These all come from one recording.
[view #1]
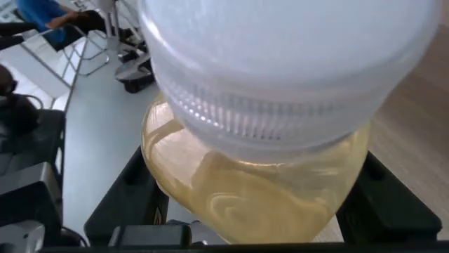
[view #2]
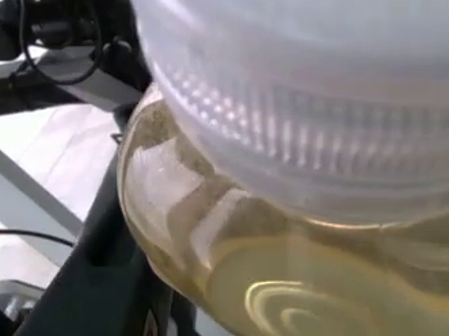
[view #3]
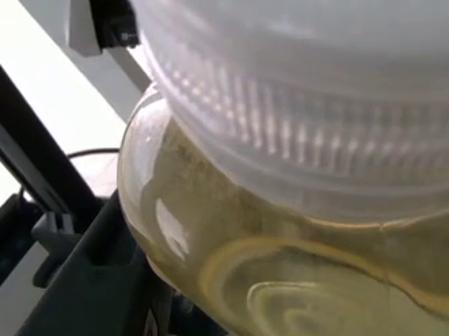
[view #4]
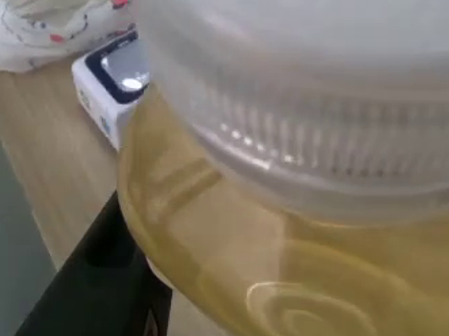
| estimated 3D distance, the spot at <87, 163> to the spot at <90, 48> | 6 inches |
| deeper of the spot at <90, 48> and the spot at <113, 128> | the spot at <90, 48> |
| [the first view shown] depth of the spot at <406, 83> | 15 inches |
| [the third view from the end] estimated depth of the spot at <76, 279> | 3 inches |
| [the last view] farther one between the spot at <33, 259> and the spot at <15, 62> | the spot at <33, 259> |
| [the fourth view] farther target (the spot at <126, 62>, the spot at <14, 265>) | the spot at <14, 265> |
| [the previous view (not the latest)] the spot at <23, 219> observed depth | 20 inches |
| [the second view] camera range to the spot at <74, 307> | 3 inches |
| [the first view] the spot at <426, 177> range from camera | 11 inches |
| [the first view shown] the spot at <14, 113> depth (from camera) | 18 inches |
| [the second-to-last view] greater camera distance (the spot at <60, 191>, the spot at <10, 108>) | the spot at <60, 191> |
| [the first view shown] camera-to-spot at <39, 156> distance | 17 inches |
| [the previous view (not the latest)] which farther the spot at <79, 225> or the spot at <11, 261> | the spot at <11, 261> |
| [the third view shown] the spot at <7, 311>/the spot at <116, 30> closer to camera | the spot at <7, 311> |
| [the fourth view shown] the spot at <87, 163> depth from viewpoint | 18 inches |
